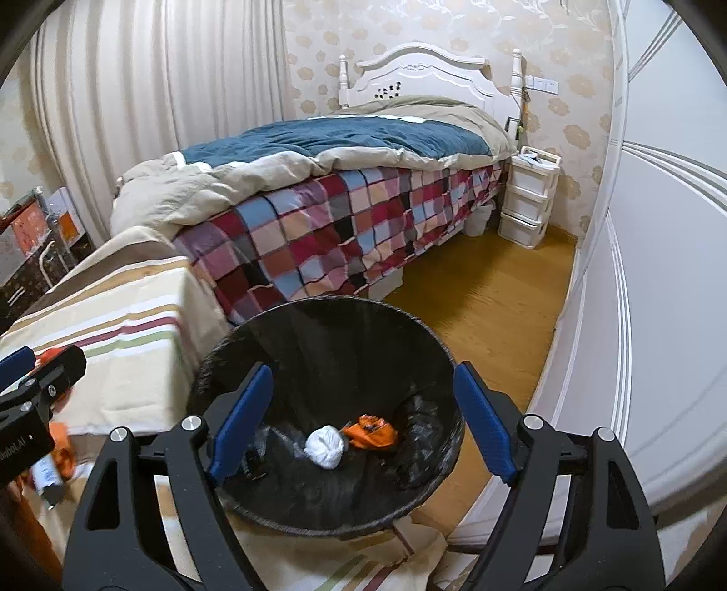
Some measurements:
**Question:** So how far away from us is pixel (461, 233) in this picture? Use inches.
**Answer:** 63.1 in

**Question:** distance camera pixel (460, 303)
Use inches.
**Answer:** 45.3 in

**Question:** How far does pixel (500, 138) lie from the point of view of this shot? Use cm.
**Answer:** 122.2 cm

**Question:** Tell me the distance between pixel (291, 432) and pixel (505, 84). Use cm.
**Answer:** 204.7 cm

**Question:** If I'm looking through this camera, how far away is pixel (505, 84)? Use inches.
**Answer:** 49.1 in

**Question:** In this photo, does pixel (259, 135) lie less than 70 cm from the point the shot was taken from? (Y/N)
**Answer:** N

